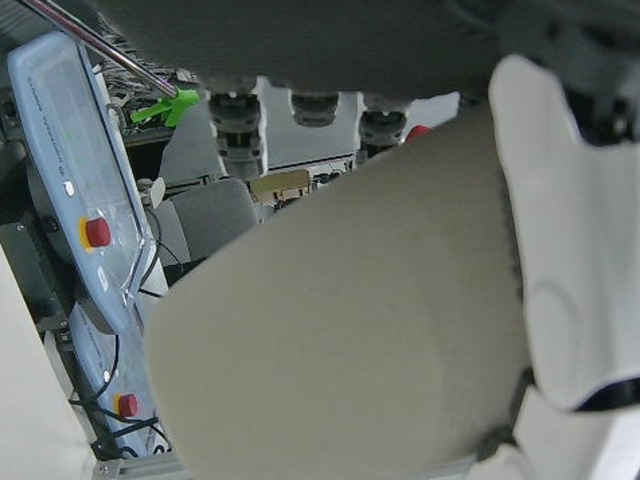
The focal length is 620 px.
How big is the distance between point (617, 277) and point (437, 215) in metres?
0.038

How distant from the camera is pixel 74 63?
68.6 cm

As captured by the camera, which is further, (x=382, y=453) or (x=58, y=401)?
(x=58, y=401)

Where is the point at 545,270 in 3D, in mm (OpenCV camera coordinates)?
(29, 4, 80)

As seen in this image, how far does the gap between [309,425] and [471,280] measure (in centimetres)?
4.0

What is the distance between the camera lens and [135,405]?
30.89 inches

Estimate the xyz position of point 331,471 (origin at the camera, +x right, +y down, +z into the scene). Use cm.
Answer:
(0.2, 4.4, 11.7)

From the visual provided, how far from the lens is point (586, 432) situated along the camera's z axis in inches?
3.23

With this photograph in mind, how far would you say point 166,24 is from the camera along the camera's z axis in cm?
8.5

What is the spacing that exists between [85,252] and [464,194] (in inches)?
21.94

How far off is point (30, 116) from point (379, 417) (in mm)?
527

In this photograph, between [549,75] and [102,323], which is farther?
[102,323]

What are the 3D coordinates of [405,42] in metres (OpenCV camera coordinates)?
(0.012, -0.028, 0.087)

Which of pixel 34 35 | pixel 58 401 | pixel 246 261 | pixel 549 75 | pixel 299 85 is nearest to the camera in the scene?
pixel 549 75

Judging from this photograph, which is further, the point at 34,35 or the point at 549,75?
the point at 34,35

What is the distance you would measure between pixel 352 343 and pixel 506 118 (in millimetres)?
48

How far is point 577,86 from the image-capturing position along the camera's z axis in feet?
0.235

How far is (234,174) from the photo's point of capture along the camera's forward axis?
195 mm

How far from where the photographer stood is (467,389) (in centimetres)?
10.5

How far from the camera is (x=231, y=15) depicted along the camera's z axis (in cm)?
8.2

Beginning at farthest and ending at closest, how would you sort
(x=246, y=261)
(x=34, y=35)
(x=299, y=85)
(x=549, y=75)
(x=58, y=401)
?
(x=34, y=35)
(x=58, y=401)
(x=246, y=261)
(x=299, y=85)
(x=549, y=75)

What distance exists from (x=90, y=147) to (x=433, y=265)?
65.2 cm

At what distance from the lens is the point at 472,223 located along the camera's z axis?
0.105 meters
